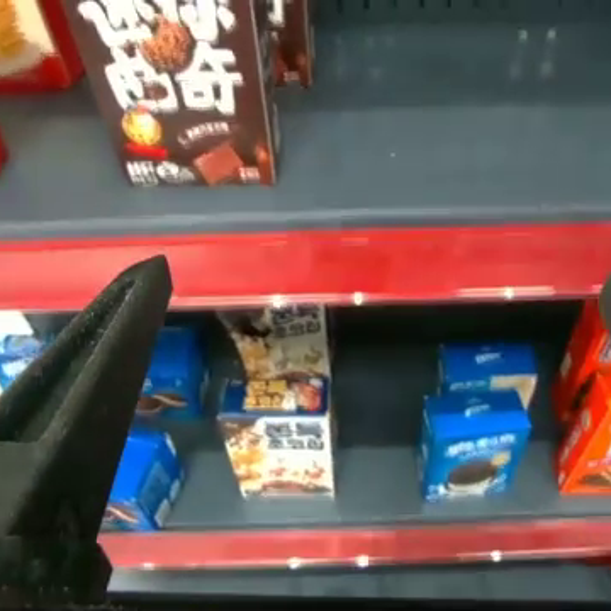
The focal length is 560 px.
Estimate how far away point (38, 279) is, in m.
0.312
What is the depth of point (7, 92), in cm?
41.8
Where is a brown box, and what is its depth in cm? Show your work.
Pixel: (177, 51)
Opposite edges: (94, 92), (272, 92)
Size in pixels = 272 - 94 = 178 px
Actual size ≈ 9.2 cm
Distance from the camera = focal length · actual size / size in pixels = 560 · 9.2 / 178 = 28.9 cm
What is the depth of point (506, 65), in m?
0.442
